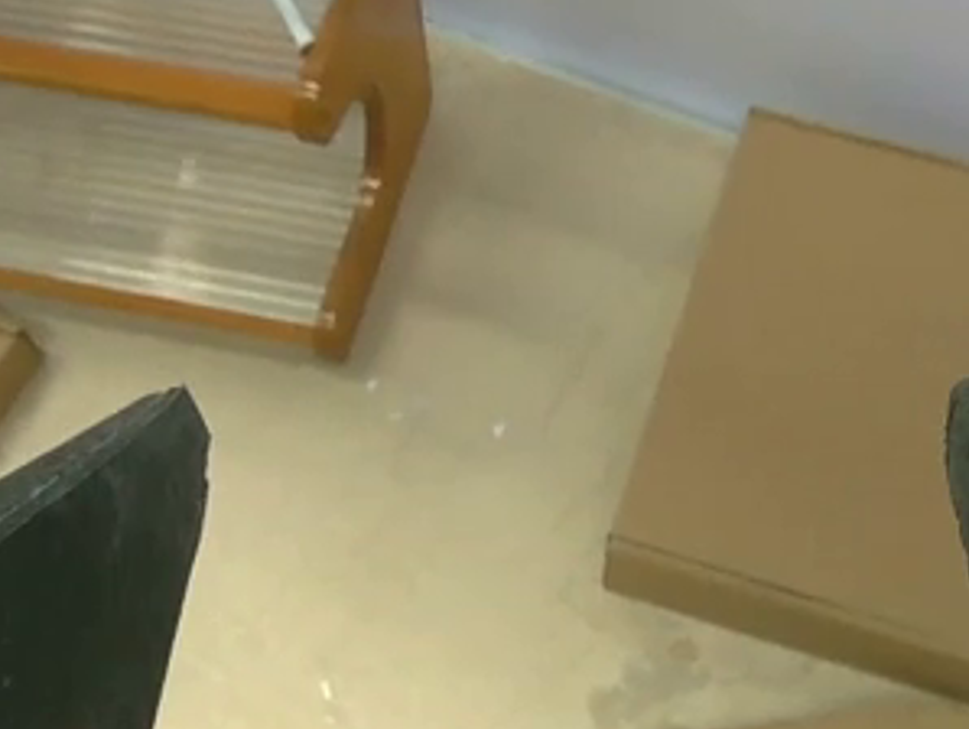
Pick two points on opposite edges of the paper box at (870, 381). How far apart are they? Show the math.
True size: about 26.5 cm
Edge pixels: (791, 647), (938, 157)
Size in the image = sqrt((938 - 791)^2 + (647 - 157)^2) = 512 px
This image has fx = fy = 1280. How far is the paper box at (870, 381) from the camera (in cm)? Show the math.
Depth = focal length * true size / size in the image = 1280 * 26.5 / 512 = 66.2 cm
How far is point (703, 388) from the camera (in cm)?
60.5
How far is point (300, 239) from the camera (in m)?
0.719
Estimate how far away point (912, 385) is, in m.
0.607
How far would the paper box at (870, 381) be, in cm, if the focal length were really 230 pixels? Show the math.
Depth = focal length * true size / size in the image = 230 * 26.5 / 512 = 11.9 cm
